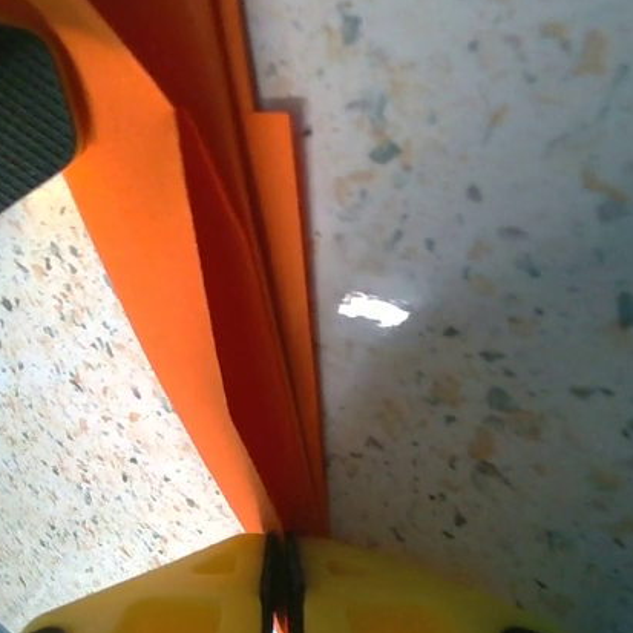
Need the left-right offset of the orange sheet @ [184, 186] wrt the fingertips.
0.012 m left.
Up-down offset from the TCP line to the orange sheet @ [184, 186], per the wrist camera?
0.057 m up.
